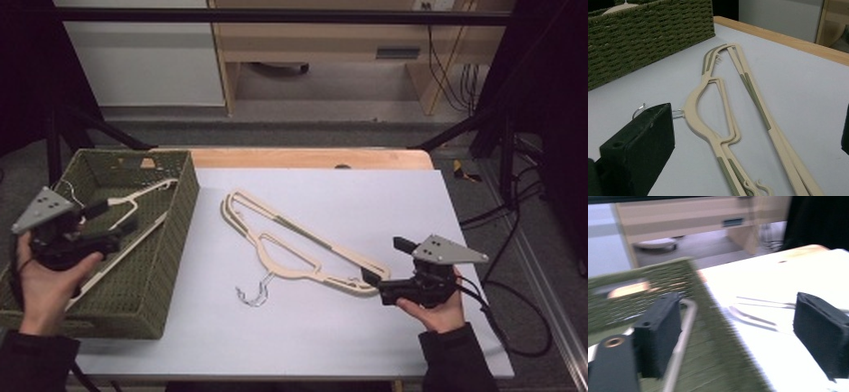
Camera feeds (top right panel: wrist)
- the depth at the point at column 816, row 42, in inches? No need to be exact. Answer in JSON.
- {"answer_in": 56}
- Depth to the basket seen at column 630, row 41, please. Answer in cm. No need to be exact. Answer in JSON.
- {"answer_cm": 42}
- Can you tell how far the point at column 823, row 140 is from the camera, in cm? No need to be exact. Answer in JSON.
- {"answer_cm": 25}
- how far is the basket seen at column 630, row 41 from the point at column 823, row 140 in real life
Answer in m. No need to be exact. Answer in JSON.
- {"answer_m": 0.40}
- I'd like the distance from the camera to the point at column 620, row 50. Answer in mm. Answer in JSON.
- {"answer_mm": 410}
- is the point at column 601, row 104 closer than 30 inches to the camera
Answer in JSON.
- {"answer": true}
